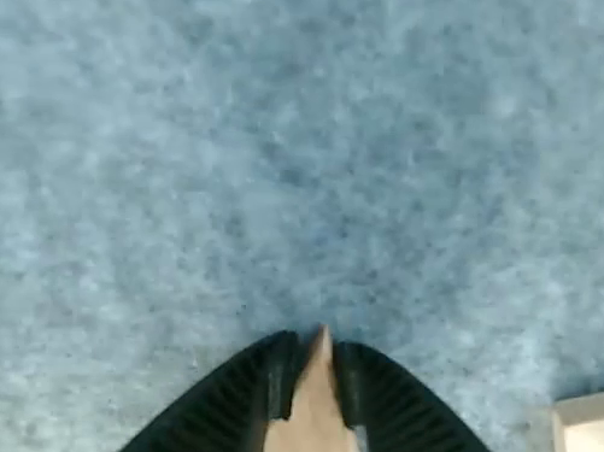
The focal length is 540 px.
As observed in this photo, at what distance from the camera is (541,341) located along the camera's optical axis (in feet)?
0.36

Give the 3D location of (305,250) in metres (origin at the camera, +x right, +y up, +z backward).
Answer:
(0.001, -0.005, -0.108)

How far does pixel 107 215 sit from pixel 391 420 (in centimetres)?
6.6

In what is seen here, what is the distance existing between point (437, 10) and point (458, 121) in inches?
0.75

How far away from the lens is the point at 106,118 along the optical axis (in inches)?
4.02

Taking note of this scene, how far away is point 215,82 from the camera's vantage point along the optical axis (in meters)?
0.10

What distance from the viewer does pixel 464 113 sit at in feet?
0.32

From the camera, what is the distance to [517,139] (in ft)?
0.32

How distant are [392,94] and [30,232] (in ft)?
0.24

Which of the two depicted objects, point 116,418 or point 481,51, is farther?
point 116,418

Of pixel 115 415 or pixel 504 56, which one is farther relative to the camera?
pixel 115 415

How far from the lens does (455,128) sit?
98 mm

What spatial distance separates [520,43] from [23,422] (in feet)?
0.43

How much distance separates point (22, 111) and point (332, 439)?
0.09 meters

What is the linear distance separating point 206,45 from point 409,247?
5.2cm

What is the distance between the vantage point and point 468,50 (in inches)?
3.67

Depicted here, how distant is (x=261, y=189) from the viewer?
0.10 m

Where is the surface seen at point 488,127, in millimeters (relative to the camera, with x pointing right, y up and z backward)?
(34, 18, -97)

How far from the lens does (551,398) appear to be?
0.380 ft

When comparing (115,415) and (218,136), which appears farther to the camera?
(115,415)

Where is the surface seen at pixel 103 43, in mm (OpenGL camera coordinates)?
(-34, 31, -98)
